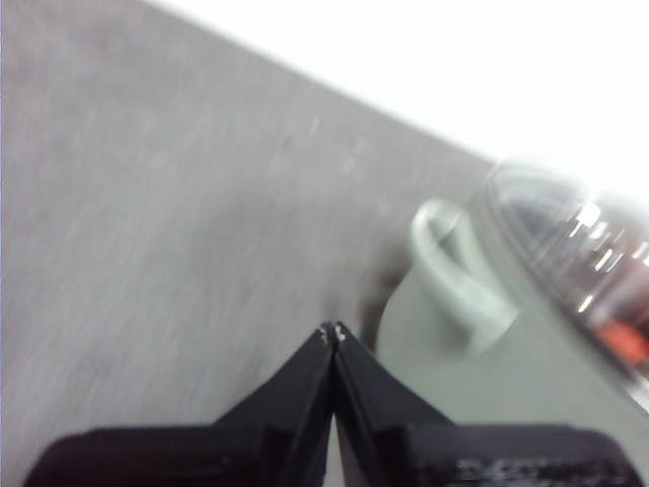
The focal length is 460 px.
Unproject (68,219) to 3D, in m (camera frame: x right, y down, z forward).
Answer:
(-0.171, -0.016, 0.300)

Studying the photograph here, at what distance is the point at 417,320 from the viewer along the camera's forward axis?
0.253 meters

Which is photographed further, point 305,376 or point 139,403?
point 139,403

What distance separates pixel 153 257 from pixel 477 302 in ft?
0.702

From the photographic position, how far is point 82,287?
0.265 m

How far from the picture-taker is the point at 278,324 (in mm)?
309

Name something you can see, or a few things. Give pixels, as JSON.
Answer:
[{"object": "pumpkin", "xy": [627, 340]}]

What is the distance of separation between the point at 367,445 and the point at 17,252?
266 millimetres

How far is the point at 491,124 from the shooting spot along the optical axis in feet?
2.606

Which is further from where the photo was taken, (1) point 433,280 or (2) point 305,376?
(1) point 433,280

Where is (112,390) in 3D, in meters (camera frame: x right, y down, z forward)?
(-0.108, 0.071, 0.227)

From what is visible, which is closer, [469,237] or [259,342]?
[469,237]

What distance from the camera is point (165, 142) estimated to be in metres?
0.426

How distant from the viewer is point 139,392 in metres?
0.232

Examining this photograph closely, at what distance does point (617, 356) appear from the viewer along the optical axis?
0.172m

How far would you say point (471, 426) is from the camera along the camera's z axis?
5.7 centimetres

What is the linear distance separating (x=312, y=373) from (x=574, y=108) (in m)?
0.834

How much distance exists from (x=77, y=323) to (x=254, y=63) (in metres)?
0.566
